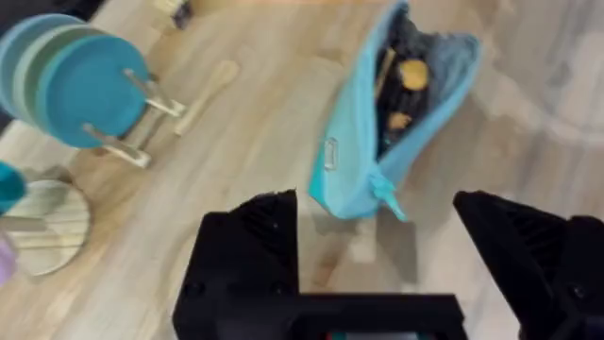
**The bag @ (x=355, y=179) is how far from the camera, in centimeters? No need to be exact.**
31 centimeters, roughly.

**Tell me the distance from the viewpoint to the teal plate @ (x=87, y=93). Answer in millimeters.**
Approximately 324 millimeters.

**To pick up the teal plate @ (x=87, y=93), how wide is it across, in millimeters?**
Something like 108 millimeters.

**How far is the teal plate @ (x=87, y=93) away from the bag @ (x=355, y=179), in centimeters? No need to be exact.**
Close to 26 centimeters.

